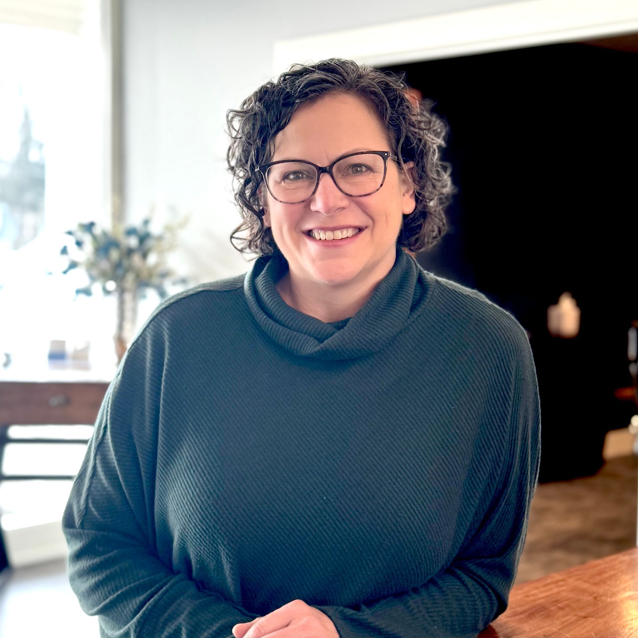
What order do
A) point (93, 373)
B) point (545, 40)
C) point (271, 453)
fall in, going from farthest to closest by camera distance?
point (93, 373)
point (545, 40)
point (271, 453)

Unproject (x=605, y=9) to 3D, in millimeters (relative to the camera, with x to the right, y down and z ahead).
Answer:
(903, -975, 2355)

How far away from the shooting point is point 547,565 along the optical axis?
3.41m

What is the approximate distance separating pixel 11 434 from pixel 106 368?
0.80m

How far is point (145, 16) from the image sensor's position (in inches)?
136

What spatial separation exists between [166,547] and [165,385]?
25 cm

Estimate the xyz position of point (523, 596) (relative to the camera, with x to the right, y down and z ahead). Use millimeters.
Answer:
(310, 420, 1132)

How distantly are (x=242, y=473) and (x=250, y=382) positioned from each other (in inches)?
5.2

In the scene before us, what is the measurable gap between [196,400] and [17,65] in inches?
118

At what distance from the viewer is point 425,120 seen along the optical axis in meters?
1.26

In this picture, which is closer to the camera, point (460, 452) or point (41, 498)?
point (460, 452)

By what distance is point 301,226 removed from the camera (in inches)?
44.0

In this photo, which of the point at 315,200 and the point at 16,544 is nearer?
the point at 315,200

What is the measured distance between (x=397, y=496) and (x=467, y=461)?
116 mm

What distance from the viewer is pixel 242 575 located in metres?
1.05

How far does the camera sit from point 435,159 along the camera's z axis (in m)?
1.31

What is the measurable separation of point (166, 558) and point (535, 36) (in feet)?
6.99

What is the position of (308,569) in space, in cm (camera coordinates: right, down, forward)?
(-1, 35, 103)

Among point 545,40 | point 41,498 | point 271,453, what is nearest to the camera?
point 271,453

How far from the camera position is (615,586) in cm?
116

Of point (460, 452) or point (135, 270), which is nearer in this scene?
point (460, 452)

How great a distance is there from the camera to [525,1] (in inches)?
98.3

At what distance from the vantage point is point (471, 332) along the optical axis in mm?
1112
